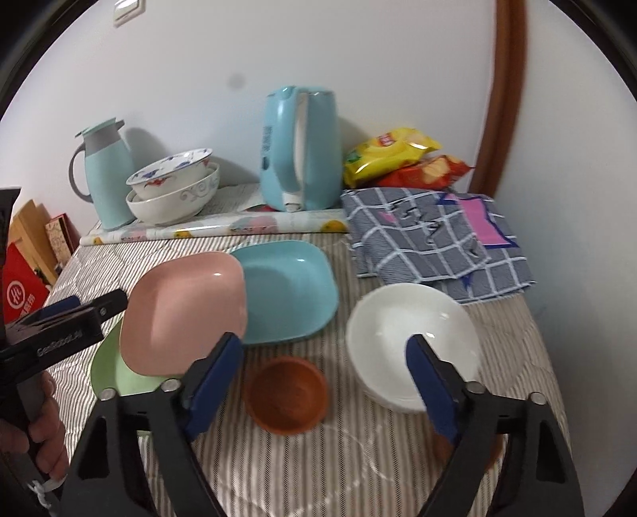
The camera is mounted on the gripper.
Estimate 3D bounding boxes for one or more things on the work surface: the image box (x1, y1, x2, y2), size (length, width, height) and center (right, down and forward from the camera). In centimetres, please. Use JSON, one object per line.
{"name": "brown bowl", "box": [243, 356, 329, 435], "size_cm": [7.0, 6.7, 2.7], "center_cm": [-2.7, 12.2, 18.9]}

